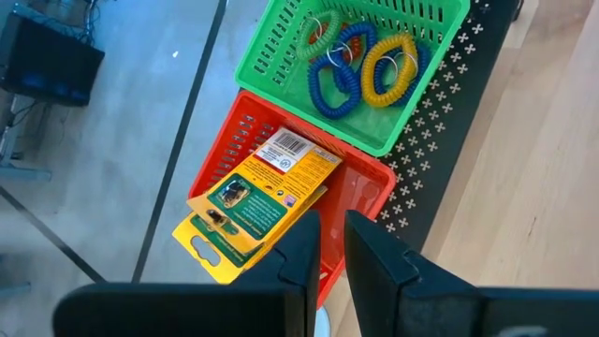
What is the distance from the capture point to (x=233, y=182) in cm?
25.5

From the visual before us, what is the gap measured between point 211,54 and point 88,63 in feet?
3.83

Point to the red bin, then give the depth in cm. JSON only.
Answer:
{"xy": [360, 191], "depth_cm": 25.8}

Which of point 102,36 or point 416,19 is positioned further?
point 102,36

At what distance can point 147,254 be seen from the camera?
5.902ft

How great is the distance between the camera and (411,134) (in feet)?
0.80

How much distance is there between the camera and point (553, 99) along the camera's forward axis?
0.33 metres

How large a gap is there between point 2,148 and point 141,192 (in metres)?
1.34

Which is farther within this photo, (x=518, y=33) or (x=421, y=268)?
(x=518, y=33)

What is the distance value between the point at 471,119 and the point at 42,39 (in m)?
2.67

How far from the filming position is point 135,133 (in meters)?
2.00

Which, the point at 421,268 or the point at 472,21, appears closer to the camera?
the point at 421,268

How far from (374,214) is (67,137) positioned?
2.93 metres

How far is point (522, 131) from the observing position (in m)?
0.34

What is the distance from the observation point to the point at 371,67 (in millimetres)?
248

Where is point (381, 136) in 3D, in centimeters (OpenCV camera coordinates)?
(6.6, -2.9, 25.2)

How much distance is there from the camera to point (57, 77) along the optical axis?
2092 millimetres

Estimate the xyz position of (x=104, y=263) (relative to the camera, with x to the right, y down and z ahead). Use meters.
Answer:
(-1.305, 0.606, 1.978)
